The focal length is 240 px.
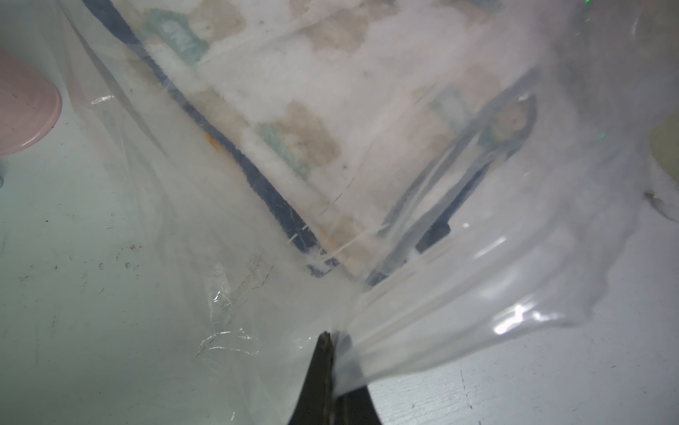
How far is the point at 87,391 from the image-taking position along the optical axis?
180mm

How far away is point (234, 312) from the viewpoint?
20.2 centimetres

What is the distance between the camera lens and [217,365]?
190mm

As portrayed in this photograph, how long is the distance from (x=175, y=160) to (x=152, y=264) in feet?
0.316

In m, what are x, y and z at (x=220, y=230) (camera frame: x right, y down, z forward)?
(-0.108, 0.018, 0.221)

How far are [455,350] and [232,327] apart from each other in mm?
191

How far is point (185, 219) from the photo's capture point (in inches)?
8.75

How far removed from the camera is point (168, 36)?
142 millimetres

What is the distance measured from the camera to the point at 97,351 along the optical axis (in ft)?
0.618

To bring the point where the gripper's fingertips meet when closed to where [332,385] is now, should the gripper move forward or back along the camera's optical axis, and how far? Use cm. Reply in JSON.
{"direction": "back", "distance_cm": 2.3}

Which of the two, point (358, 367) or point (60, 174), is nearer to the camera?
point (358, 367)

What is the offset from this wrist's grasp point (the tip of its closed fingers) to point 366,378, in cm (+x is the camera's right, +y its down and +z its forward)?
(2.5, 7.9, 10.0)

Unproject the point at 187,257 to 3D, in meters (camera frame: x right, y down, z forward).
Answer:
(-0.134, 0.040, 0.213)

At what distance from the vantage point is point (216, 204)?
0.227m

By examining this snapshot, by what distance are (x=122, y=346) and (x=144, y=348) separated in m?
0.018

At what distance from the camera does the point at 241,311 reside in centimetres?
20.2

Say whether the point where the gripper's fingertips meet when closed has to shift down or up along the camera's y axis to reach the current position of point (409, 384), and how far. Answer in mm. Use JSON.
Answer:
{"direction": "down", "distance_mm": 85}

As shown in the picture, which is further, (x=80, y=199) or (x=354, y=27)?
(x=80, y=199)

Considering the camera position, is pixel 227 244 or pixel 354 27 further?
pixel 227 244

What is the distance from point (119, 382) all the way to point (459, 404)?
0.889ft

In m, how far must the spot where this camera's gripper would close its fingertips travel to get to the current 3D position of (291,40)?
0.146

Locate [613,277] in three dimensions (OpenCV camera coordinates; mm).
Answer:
(272, 62, 233)

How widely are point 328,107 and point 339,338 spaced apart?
0.553 feet

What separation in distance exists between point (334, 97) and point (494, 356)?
0.781ft

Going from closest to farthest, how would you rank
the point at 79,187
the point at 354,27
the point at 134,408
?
the point at 354,27
the point at 134,408
the point at 79,187

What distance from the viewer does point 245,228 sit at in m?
0.221

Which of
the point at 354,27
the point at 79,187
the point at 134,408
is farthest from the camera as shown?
the point at 79,187
